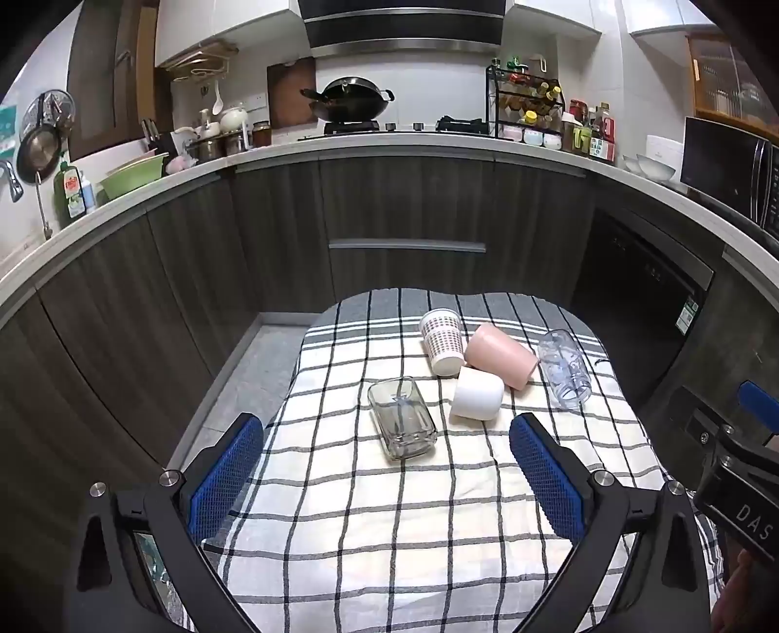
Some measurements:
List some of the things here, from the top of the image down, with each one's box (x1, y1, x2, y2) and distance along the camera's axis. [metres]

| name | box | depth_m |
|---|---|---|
| black wok | [300, 77, 394, 123] | 0.865 |
| frying pan | [301, 89, 389, 123] | 0.935 |
| white cup | [419, 308, 465, 376] | 0.467 |
| pink cup | [464, 323, 539, 390] | 0.429 |
| clear glass cup | [538, 329, 592, 409] | 0.391 |
| white cup | [451, 367, 504, 421] | 0.363 |
| clear glass cup | [368, 377, 437, 460] | 0.331 |

